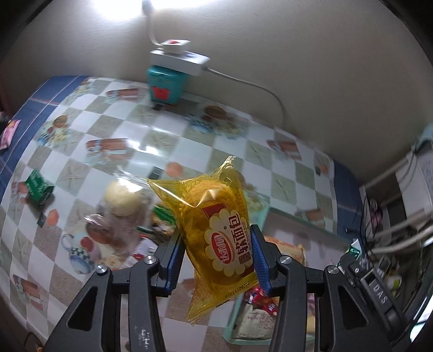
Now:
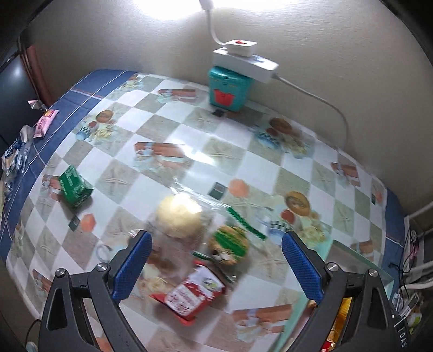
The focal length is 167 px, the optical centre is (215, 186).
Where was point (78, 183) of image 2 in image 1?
[42, 183]
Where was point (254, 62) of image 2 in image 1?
[186, 58]
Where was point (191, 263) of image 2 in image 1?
[137, 237]
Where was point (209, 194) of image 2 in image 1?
[148, 177]
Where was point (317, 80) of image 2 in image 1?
[248, 67]
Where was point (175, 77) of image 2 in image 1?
[121, 78]
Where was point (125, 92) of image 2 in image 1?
[77, 97]
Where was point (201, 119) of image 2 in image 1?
[142, 114]
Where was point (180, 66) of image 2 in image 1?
[126, 68]
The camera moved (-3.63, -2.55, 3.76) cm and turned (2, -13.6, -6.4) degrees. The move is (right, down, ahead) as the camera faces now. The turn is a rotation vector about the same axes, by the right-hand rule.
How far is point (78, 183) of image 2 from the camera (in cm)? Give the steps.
Match in image 1: (42, 183)
Lens distortion: too large to triangulate
Depth by eye ≈ 19.7 cm
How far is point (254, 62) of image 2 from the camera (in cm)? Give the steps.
Match in image 1: (186, 58)
Lens distortion: too large to triangulate
Depth by eye ≈ 22.0 cm
